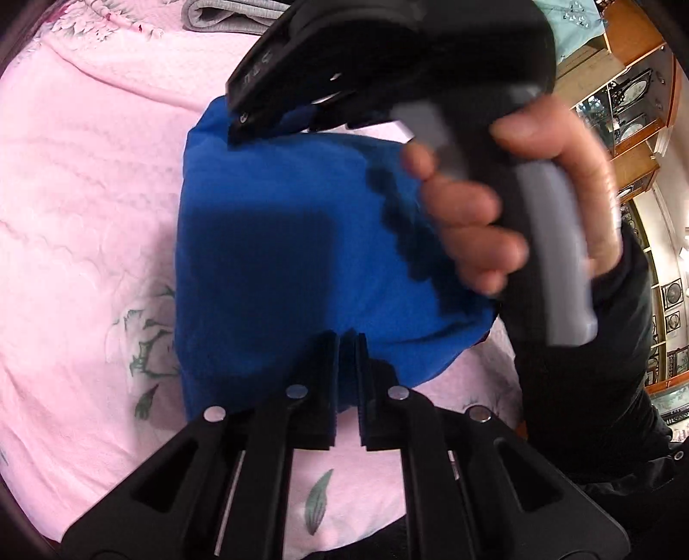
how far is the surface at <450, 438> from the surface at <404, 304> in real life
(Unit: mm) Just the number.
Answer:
84
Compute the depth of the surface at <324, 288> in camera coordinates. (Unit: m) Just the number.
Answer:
0.118
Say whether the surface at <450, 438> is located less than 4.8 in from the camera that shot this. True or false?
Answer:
True
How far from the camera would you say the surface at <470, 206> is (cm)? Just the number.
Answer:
8.5
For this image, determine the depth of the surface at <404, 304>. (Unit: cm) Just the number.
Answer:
13.9
